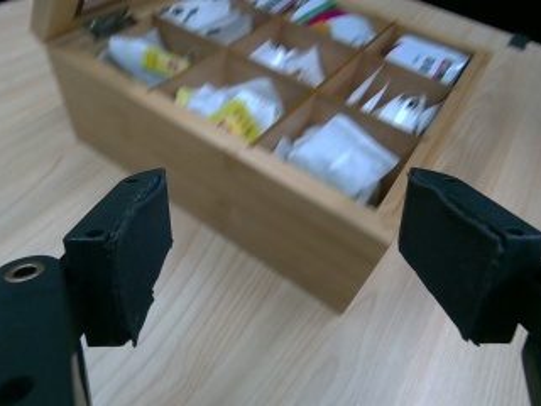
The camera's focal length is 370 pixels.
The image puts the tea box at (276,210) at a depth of 186mm.
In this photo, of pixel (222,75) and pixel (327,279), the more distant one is pixel (222,75).
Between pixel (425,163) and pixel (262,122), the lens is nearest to pixel (425,163).
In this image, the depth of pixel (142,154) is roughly 230mm.
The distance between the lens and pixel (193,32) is 254mm.
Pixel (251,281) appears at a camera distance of 217mm.
